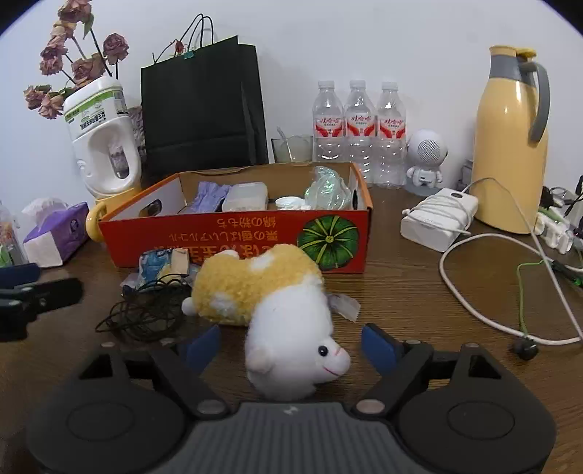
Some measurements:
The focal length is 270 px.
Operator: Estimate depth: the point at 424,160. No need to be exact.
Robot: 46 cm
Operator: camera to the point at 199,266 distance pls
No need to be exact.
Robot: 28 cm
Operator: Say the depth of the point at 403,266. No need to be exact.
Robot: 28 cm
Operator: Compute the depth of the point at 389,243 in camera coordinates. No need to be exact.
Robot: 32 cm
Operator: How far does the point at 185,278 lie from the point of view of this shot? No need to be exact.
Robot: 26 cm
